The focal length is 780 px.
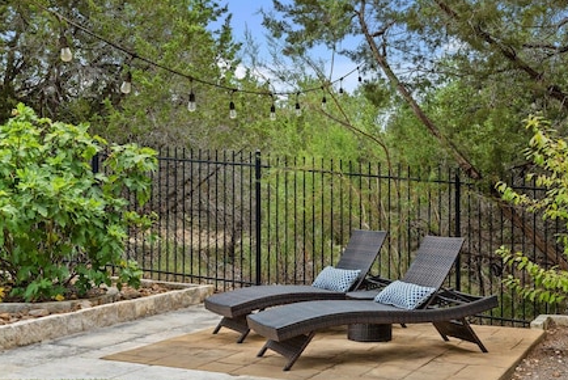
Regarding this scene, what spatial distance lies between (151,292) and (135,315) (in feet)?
2.96

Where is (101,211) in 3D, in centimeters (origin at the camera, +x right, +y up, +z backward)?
(-194, -23, -835)

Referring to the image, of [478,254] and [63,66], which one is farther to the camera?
[63,66]

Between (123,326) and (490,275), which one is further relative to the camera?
(490,275)

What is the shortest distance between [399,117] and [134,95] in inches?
274

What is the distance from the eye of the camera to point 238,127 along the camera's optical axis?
56.1 ft

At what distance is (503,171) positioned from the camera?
392 inches

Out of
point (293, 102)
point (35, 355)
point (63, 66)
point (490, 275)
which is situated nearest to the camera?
point (35, 355)

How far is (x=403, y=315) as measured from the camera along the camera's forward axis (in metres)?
6.41

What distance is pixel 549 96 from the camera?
31.1 feet

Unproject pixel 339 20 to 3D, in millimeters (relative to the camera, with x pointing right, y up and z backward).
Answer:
(773, 2352, -10935)

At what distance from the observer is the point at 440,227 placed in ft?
36.5

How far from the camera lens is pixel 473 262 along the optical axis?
11889 millimetres

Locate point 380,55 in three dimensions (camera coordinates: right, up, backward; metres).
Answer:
(1.32, 1.84, -10.79)

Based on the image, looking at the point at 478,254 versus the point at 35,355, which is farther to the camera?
the point at 478,254

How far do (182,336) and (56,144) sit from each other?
8.85 ft

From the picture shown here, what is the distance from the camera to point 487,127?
10352mm

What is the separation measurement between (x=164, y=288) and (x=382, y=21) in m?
4.62

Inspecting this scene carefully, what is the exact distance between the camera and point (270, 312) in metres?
6.51

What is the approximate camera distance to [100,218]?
27.7ft

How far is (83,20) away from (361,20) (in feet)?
32.4

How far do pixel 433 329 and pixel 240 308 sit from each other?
2.15 metres

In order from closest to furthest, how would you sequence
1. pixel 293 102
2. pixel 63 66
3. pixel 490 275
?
pixel 490 275
pixel 293 102
pixel 63 66
